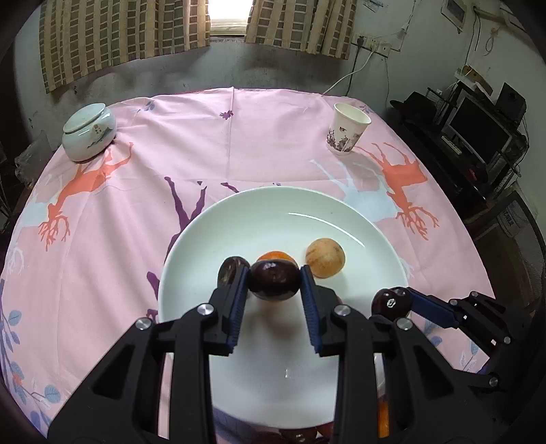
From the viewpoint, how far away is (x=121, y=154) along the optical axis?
0.994 ft

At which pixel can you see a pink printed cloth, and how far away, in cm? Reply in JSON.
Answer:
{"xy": [239, 137], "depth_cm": 35.9}

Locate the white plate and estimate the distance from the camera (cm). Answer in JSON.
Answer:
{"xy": [273, 219], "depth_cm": 24.7}

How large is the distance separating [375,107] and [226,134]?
111.1 cm

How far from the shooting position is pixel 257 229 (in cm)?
23.9

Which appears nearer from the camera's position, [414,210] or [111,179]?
[111,179]

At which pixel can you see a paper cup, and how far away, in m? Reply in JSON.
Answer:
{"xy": [348, 133], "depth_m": 0.327}

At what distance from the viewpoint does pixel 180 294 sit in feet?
0.565

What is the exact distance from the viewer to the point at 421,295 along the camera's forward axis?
125mm

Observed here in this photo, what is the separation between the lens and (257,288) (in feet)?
0.374

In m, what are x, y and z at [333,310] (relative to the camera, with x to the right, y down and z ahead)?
(0.025, 0.039, 0.077)

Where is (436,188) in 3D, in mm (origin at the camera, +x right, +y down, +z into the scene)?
(356, -62, 352)

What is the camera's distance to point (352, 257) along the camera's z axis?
0.234 meters

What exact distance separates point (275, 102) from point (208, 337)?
0.506 meters

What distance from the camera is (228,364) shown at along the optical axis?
15.2cm

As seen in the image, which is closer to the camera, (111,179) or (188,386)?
(188,386)

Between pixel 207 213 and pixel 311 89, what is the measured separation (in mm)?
1019

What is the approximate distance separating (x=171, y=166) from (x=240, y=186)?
11.8 centimetres

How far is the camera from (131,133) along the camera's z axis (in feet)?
1.123

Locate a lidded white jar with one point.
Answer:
(89, 137)

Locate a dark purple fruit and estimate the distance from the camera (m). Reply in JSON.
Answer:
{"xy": [273, 285], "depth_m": 0.112}

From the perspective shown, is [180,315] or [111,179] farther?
[111,179]
